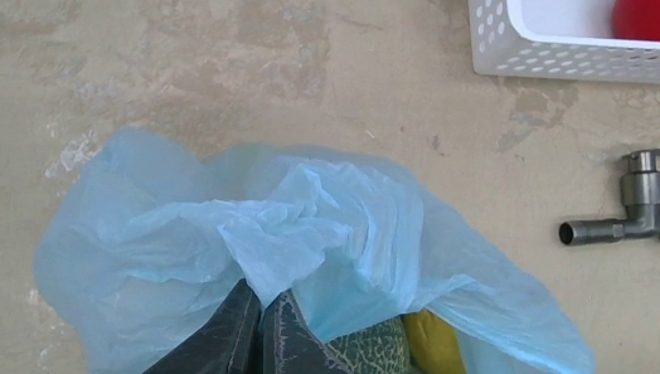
What is the true 3D distance from the spot at (270, 38) to the spot at (246, 18)?
=> Approximately 24 millimetres.
In terms of depth, which comes first from the camera: the spot at (603, 207) or the spot at (6, 309)?
=> The spot at (6, 309).
Can you tell how far the spot at (42, 334) is from the camera?
=> Approximately 340 millimetres.
How much is the distance from the spot at (6, 309) to the spot at (534, 72)?
=> Approximately 425 millimetres.
In this picture, how far from the camera is the spot at (534, 72)?
=> Approximately 444 millimetres.
Tell me how far into the scene the spot at (270, 38) sits, measured from the camera.
=> Approximately 416 millimetres.
Range to the spot at (489, 11)?
=> Approximately 410 millimetres.
Need depth of the spot at (246, 18) from the camera.
=> Approximately 415 millimetres.
